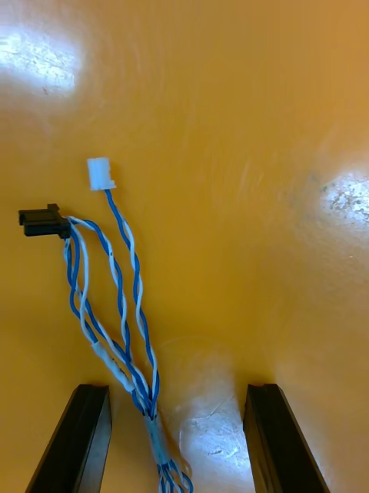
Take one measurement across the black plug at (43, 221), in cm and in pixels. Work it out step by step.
Actual span ≈ 1.2 cm
Opposite edges: (19, 221), (68, 221)
Apparent span = 68 − 19 = 49 px
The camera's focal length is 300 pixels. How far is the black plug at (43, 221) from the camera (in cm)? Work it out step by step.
Distance from the camera = focal length × actual span / apparent span = 300 × 1.2 / 49 = 7.3 cm
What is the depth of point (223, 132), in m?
0.083
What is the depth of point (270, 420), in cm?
8.4
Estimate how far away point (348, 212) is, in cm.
8.8
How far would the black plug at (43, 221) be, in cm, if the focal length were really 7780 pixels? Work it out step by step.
Distance from the camera = focal length × actual span / apparent span = 7780 × 1.2 / 49 = 190.5 cm
